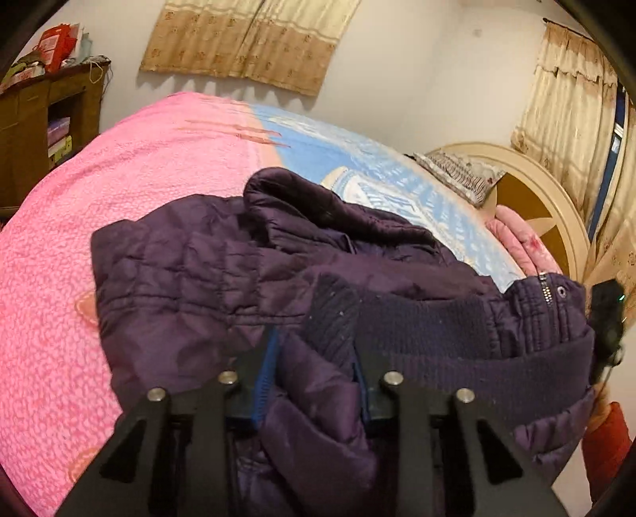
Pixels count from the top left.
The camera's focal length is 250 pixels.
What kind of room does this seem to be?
a bedroom
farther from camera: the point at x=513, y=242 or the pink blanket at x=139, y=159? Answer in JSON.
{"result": "point at x=513, y=242"}
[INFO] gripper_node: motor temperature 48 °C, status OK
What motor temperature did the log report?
The log reported a motor temperature of 48 °C.
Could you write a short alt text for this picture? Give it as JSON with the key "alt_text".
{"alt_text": "A dark purple quilted jacket lying on a bed with a pink and blue cover, seen past black gripper jaws, with patterned curtains behind."}
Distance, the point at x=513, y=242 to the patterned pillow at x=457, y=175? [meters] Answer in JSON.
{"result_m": 0.726}
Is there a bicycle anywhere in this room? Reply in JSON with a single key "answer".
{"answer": "no"}
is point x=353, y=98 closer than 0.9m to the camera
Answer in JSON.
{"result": false}
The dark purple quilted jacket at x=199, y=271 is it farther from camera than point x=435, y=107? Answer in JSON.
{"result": false}
